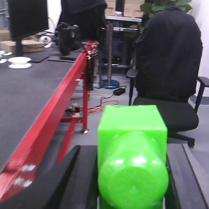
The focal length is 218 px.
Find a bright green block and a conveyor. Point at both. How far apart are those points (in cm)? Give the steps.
Bright green block: at (132, 155), depth ~ 8.2 cm
Conveyor: at (21, 98), depth ~ 86.0 cm
Offset in the image plane ~ 41.4 cm
Depth offset = 86.0 - 8.2 = 77.8 cm
Straight-line distance = sqrt(offset in the image plane**2 + depth offset**2) = sqrt(41.4**2 + 77.8**2) = 88.1 cm
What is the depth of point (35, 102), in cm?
83.7
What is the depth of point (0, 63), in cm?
123.3
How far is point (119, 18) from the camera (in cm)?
278.3
